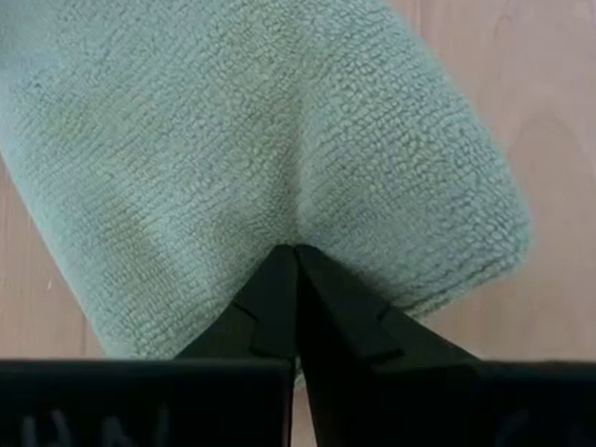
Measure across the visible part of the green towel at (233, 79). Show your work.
True span ~ 10.3 cm
Endpoints: (21, 194), (382, 0)
Span in the image = sqrt((382 - 21)**2 + (194 - 0)**2) = 410 px
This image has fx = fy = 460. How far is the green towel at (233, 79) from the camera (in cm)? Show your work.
Distance = focal length * true span / span in the image = 460 * 10.3 / 410 = 11.6 cm
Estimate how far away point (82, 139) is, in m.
0.118
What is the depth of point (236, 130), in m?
0.110
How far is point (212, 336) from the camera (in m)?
0.065
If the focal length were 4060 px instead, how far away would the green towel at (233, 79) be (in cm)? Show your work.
Distance = focal length * true span / span in the image = 4060 * 10.3 / 410 = 102.0 cm
